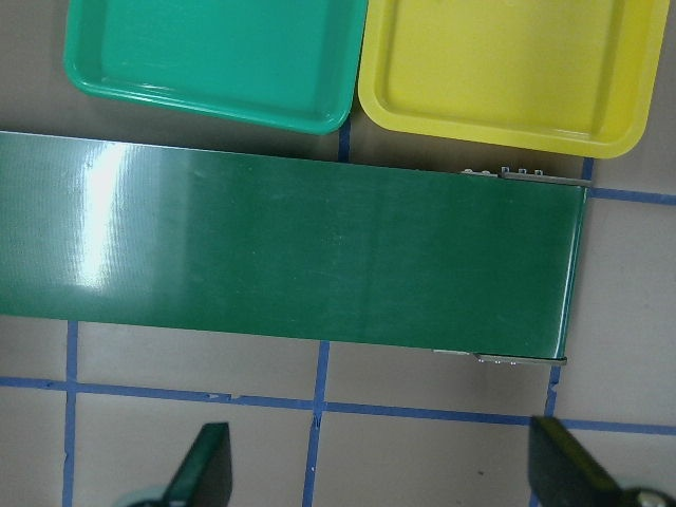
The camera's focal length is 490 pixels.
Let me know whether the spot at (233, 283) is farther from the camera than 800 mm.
No.
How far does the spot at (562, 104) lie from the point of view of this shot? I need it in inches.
Roughly 18.3 in.
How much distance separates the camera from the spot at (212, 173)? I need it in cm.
Roughly 39.9 cm.
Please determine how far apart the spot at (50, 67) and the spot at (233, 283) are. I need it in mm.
Roughly 265 mm.
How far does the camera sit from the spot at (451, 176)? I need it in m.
Roughly 0.403 m.
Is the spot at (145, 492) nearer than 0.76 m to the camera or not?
Yes.
